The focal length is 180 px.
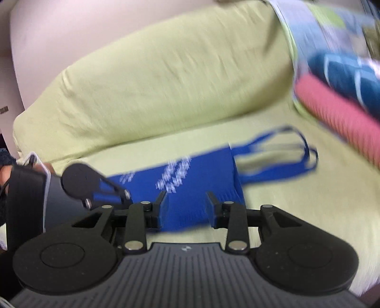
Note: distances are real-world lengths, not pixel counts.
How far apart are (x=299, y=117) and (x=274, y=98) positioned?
0.145 metres

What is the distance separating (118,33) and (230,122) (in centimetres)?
55.2

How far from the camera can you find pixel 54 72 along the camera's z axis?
0.673 metres

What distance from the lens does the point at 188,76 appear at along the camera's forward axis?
501mm

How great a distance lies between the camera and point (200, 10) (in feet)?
1.331

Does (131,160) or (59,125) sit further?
(59,125)

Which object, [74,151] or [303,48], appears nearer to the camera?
[303,48]

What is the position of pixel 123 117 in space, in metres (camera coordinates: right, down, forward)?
(-0.241, -0.143, 0.612)

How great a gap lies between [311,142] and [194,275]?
33.9 centimetres

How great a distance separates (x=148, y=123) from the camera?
60.9 cm

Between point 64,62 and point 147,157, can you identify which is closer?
point 147,157

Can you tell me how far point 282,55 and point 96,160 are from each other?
28.15 inches

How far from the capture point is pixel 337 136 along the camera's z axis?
26.8cm

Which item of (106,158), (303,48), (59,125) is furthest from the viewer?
(59,125)

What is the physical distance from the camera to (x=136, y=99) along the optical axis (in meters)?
0.569

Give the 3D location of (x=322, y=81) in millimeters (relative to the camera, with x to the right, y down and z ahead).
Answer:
(347, -192, 333)

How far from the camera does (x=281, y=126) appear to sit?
37.4 centimetres

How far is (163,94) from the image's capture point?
54.3 centimetres

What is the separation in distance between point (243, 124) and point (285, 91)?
0.700 ft

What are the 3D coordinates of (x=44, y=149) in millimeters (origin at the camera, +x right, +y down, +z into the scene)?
(-859, -35, 797)

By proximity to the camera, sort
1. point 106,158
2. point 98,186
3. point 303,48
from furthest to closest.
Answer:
point 106,158, point 303,48, point 98,186

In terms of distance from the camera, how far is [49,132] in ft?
2.400

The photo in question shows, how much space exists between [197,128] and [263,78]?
261mm
